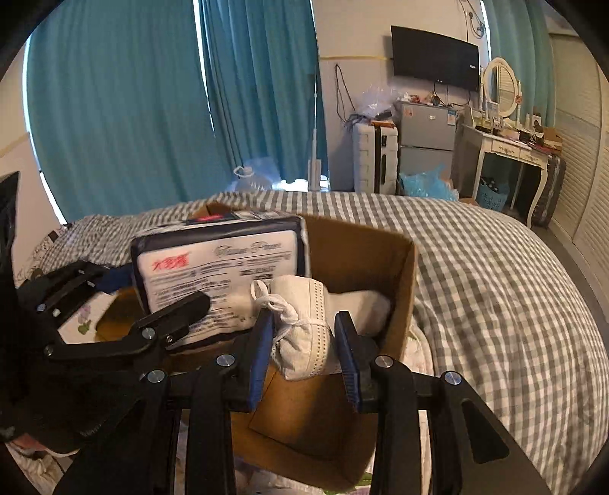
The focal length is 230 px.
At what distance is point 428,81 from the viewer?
120.5 cm

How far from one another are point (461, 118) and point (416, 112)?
1.866ft

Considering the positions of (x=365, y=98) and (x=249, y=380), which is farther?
(x=365, y=98)

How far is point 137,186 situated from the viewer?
40.89 inches

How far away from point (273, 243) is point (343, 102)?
5.969 ft

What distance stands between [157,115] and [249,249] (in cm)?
153.2

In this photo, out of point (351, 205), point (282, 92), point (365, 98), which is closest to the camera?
point (351, 205)

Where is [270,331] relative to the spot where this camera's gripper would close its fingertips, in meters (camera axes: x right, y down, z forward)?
(-0.017, -0.001, -0.023)

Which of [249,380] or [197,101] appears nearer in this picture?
[249,380]

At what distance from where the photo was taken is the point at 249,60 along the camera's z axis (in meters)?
1.380

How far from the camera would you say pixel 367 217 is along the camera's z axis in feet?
1.250

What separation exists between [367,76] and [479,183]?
45.16 inches

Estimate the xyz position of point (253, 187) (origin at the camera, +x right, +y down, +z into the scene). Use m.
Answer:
(-0.307, -0.418, 1.382)

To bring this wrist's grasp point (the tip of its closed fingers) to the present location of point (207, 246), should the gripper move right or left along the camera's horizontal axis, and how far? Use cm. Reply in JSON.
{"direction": "left", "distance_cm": 5.5}

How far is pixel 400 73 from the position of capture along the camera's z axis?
3.956 feet

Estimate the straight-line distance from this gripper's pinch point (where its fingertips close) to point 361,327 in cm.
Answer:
8.7

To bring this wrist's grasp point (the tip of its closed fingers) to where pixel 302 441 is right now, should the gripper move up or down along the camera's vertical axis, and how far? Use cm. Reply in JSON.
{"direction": "down", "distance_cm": 12.3}

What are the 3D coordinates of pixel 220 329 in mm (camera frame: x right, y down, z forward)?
(-50, 45, 132)

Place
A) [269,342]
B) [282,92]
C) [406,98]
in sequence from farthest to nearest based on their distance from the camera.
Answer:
[282,92] > [406,98] > [269,342]

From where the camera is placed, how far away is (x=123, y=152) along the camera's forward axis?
0.890 m

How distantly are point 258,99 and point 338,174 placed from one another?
93.7cm

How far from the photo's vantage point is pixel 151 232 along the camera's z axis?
0.371 feet

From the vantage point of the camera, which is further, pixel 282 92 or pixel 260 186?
pixel 282 92

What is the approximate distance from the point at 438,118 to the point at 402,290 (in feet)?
5.023

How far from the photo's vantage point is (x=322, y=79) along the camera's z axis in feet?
4.640

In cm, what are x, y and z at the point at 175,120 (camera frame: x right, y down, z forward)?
(-86.1, -90.9, 121.7)

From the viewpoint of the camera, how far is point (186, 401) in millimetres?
61
